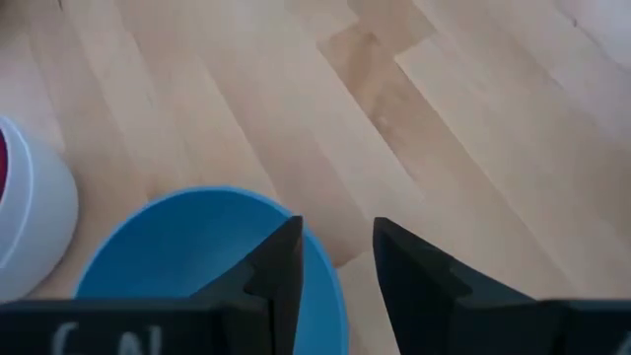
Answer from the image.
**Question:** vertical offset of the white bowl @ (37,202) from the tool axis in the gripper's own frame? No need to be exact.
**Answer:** Move the gripper 0.04 meters down.

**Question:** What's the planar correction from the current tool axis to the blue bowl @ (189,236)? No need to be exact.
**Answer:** Move 0.09 meters left and 0.05 meters down.

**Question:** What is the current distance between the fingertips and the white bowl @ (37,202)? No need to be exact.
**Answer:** Something like 0.23 meters.

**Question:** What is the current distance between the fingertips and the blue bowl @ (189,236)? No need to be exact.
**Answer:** Something like 0.14 meters.

